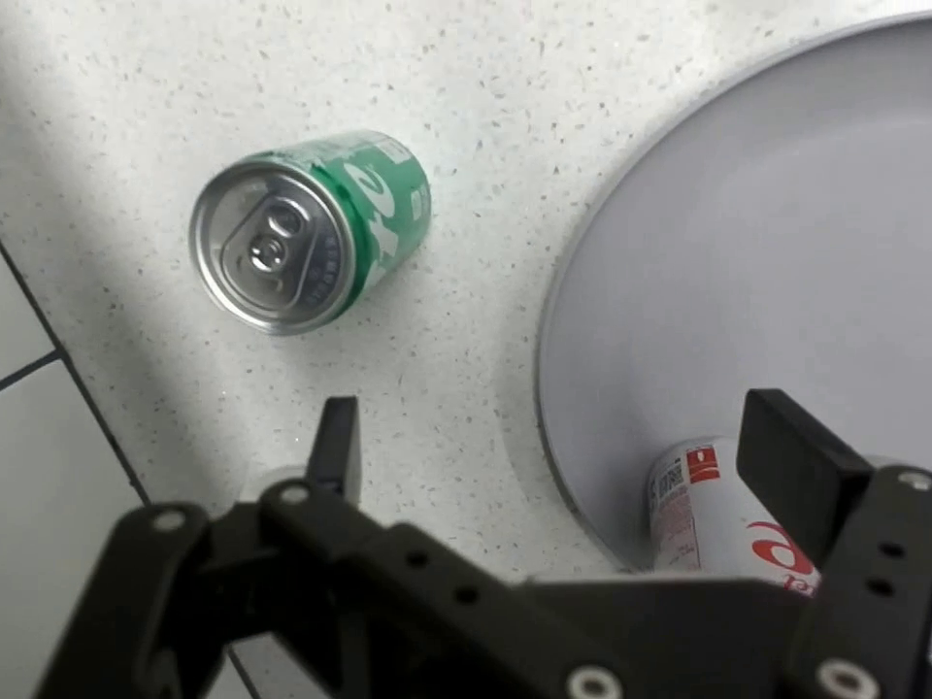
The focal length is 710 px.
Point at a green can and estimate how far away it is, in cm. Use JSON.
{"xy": [315, 232], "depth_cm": 21.0}
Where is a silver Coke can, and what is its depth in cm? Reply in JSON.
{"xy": [722, 518], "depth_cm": 25.4}
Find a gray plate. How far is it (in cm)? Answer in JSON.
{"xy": [790, 243], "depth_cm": 27.3}
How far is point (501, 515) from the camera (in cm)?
35.4
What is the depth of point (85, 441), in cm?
38.0
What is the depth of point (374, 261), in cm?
22.2
